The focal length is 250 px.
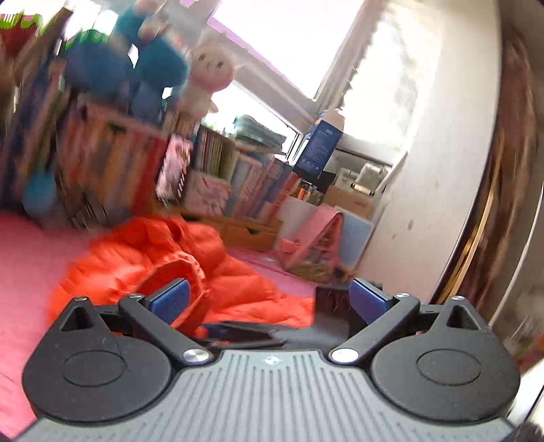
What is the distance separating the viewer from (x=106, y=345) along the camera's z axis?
5.3 cm

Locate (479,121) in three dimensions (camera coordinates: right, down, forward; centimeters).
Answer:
(74.0, -34.7, 62.3)

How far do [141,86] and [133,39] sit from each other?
0.362 ft

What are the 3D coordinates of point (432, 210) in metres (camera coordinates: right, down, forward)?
(0.524, -0.027, 0.705)

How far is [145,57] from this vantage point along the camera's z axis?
399 mm

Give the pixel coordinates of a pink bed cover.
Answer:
(27,258)

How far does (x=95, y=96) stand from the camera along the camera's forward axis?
0.358 m

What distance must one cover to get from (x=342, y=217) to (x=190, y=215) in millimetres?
454

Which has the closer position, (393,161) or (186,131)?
(186,131)

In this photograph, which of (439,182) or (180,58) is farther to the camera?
(439,182)

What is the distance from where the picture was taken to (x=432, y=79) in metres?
0.783

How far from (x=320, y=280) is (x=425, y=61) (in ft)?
3.500

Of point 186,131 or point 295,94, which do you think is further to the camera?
point 295,94

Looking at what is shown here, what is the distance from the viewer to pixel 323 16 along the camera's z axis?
86.6cm

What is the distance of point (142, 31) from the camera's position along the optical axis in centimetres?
33.5

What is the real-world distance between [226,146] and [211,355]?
2.282 feet

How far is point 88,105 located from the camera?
1.155 feet

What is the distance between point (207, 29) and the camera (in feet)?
1.820
